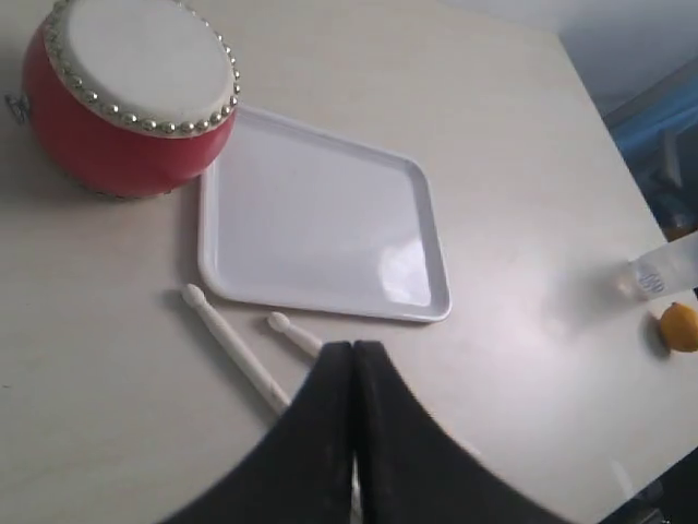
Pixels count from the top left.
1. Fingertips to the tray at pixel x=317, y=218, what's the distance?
39.0 centimeters
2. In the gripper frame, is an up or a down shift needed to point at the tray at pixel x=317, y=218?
Down
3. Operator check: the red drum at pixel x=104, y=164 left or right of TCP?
Left
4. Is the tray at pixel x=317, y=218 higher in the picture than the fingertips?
Yes
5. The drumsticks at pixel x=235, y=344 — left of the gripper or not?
Yes
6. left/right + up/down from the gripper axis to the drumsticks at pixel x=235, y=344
Left by 8.6 centimeters and down by 14.5 centimeters
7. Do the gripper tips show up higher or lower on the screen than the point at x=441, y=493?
Higher
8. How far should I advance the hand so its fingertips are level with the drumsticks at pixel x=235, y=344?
25.0 centimeters
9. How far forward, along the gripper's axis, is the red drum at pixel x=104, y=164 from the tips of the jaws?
24.7 centimeters
